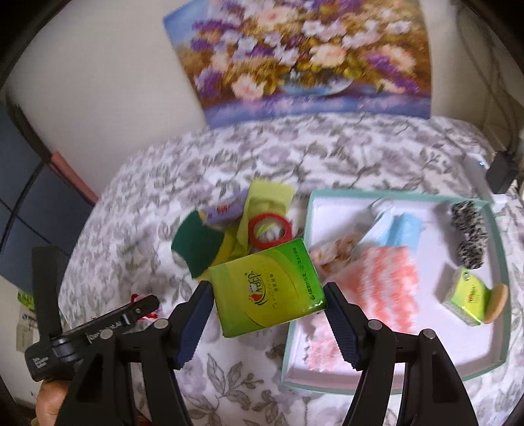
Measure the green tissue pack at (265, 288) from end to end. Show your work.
Physical size ≈ 6.1 cm
Edge pixels: (216, 305), (315, 272)
Size in the image = √((315 - 216)² + (305 - 272)²) = 104 px
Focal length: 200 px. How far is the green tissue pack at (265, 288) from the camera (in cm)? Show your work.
Distance from the camera = focal length · physical size / size in the image = 200 · 6.1 / 104 = 11.7 cm
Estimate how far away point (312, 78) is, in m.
0.345
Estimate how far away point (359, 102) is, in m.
0.354
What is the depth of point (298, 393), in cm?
16.5
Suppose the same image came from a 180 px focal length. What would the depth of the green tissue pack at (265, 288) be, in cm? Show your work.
Distance from the camera = focal length · physical size / size in the image = 180 · 6.1 / 104 = 10.6 cm
